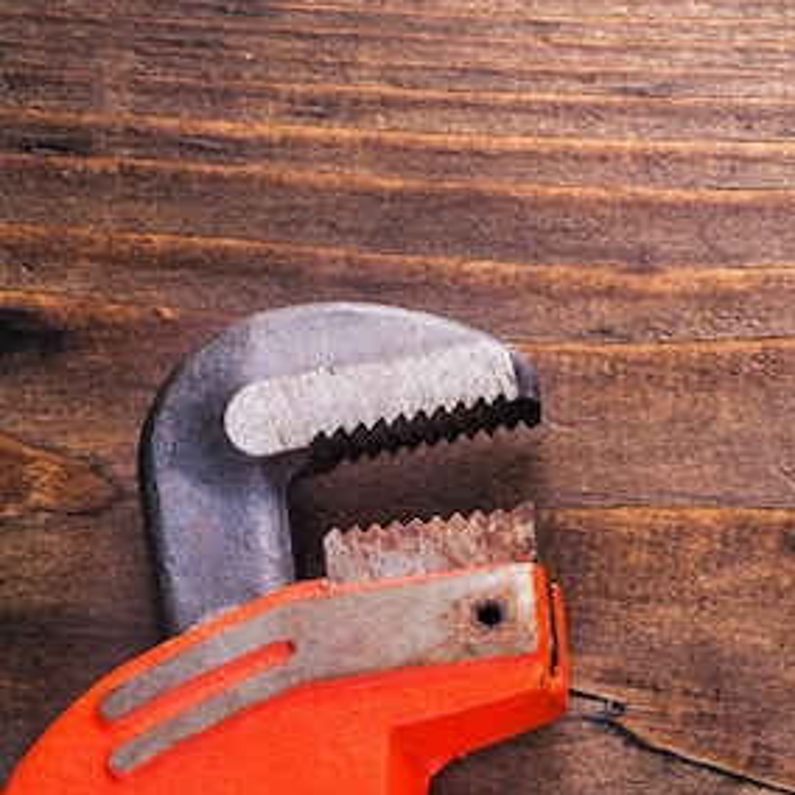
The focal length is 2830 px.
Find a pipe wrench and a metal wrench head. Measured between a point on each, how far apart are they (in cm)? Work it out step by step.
Pipe wrench: pixel (225, 564), depth ≈ 44.2 cm
Metal wrench head: pixel (300, 432), depth ≈ 43.9 cm
Offset across the image ≈ 2.4 cm
Depth offset = 44.2 - 43.9 = 0.3 cm
Straight-line distance = sqrt(offset across the image^2 + depth offset^2) = sqrt(2.4^2 + 0.3^2) = 2.4 cm
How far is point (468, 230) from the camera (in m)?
0.473
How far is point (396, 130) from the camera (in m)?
0.477
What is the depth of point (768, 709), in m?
0.468
